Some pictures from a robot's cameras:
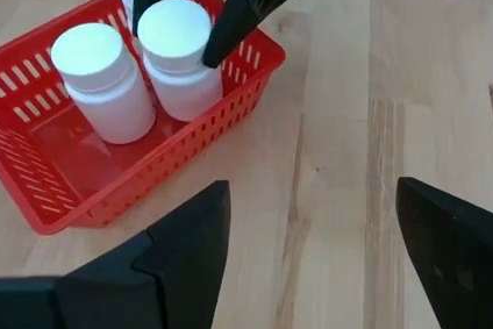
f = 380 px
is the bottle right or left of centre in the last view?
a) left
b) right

a

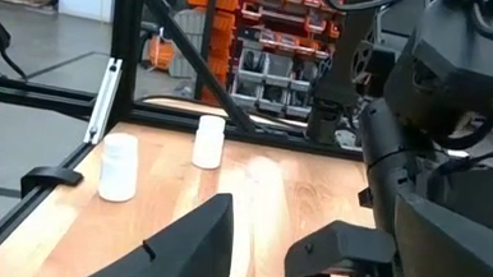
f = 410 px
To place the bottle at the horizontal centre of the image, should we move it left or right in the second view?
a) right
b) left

a

